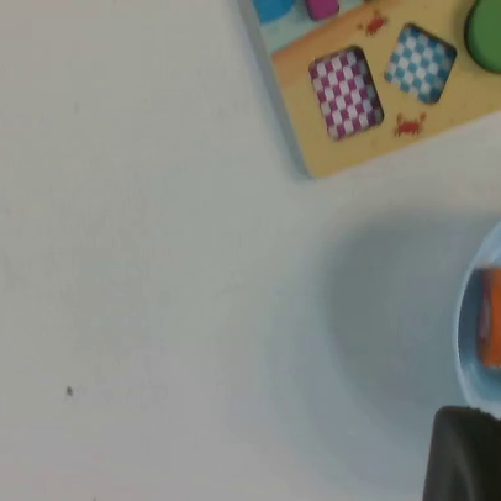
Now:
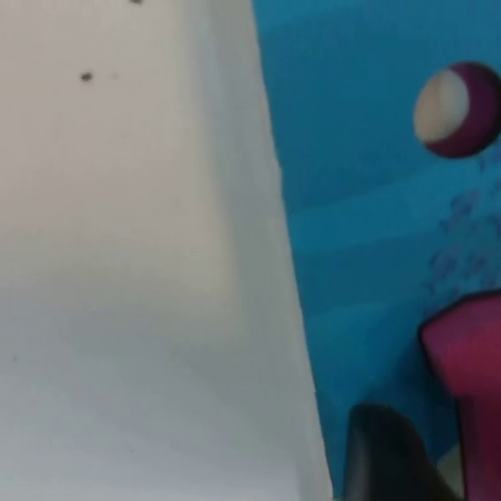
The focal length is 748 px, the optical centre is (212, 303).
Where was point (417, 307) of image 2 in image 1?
out of view
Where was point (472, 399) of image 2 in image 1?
out of view
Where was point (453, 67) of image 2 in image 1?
out of view
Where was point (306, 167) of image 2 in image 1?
out of view
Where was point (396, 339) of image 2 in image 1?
out of view
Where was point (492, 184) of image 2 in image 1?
out of view
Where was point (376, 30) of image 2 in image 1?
out of view
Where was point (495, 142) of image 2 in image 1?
out of view
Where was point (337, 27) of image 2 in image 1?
out of view
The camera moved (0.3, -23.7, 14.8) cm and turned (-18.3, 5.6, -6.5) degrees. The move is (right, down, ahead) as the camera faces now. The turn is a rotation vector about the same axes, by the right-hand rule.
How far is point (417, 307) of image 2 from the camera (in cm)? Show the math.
Same point in image 1: out of view, so can't triangulate
Estimated depth ≈ 10.4 cm
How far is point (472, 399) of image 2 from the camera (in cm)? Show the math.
Same point in image 1: out of view, so can't triangulate
Estimated depth ≈ 10.3 cm
